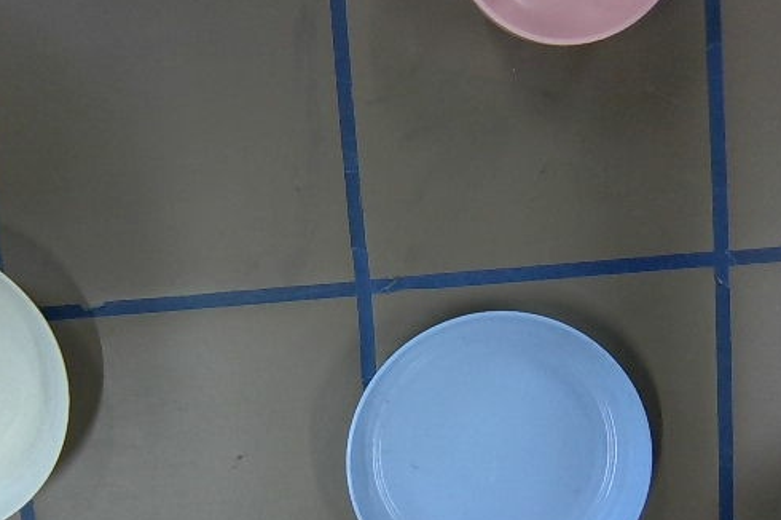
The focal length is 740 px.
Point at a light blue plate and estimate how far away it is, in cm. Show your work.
Pixel: (501, 442)
Edges: (348, 459), (651, 459)
Apparent size = 651 − 348 = 303 px
Actual size ≈ 19.8 cm
Distance from the camera = focal length × actual size / apparent size = 740 × 19.8 / 303 = 48.4 cm
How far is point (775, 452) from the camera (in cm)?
49.9
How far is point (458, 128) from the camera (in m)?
0.477
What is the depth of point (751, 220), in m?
0.481
